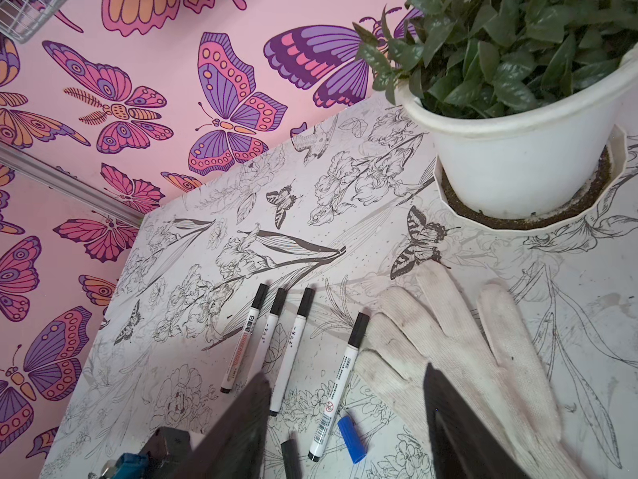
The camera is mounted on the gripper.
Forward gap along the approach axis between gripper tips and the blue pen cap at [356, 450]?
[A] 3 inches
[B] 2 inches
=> [A] 3 inches
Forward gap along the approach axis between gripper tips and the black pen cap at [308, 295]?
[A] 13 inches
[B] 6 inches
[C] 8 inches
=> [C] 8 inches
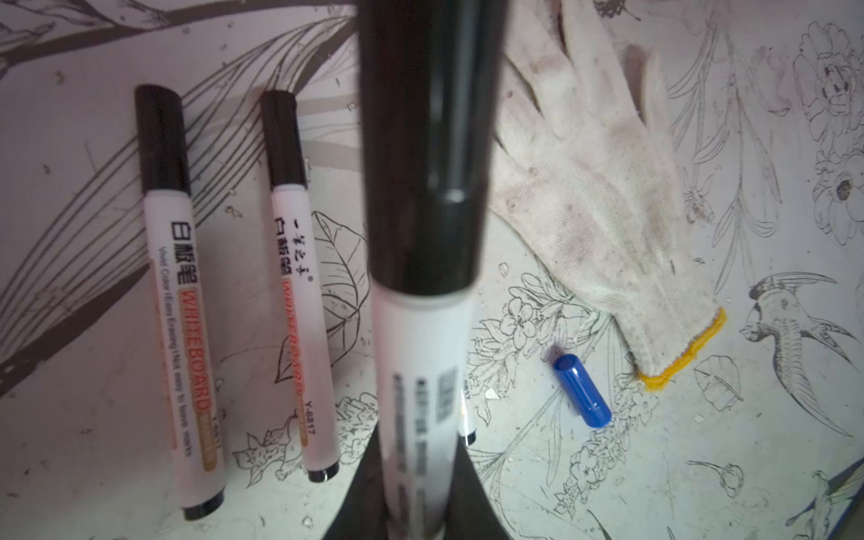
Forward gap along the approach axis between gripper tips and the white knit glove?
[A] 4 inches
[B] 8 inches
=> [A] 4 inches
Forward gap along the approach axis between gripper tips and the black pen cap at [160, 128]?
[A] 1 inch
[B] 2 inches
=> [B] 2 inches
